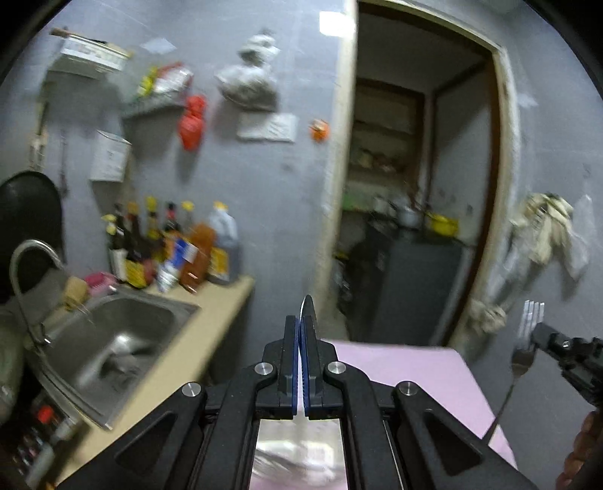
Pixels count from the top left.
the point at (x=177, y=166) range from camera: 0.679 m
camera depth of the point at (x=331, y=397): 0.067 m
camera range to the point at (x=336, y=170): 0.669 m
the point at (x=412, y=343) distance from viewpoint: 1.274 m
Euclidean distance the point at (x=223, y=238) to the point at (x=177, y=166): 0.324 m
